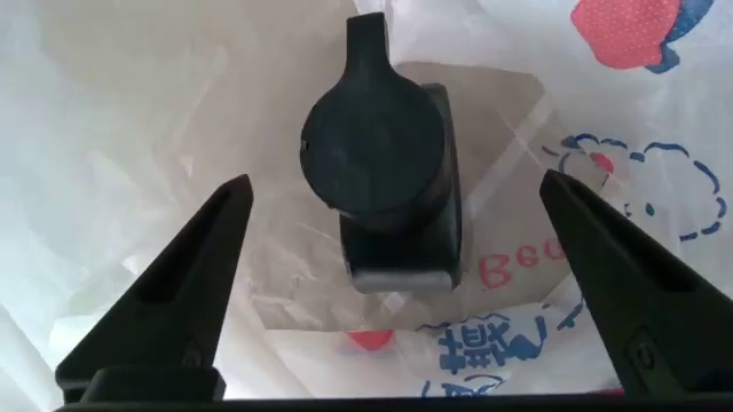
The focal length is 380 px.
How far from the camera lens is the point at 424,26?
167 millimetres

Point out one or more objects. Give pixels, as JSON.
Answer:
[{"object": "round lid", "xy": [384, 136]}]
